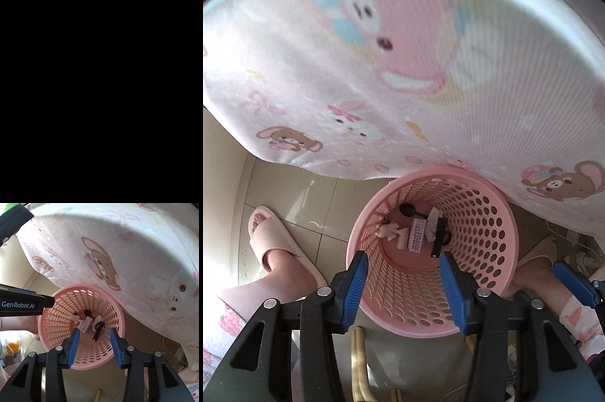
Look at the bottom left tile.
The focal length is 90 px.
[INFO] the cartoon-print sheet @ [125, 256] to the pink basket @ [58, 325] straight line: 34 cm
[INFO] farther from camera (the pink basket @ [58, 325] vs the black spoon @ [87, 313]): the black spoon
[INFO] measured distance point [44, 319] to point [108, 346]: 21 cm
[INFO] the cartoon-print sheet @ [125, 256] or the pink checked packet @ [86, 324] nearer camera: the cartoon-print sheet
[INFO] deeper object, point [108, 242] vs the black stick @ [98, 331]: the black stick @ [98, 331]
[INFO] proximity winner point [108, 346] vs point [150, 356]: point [150, 356]
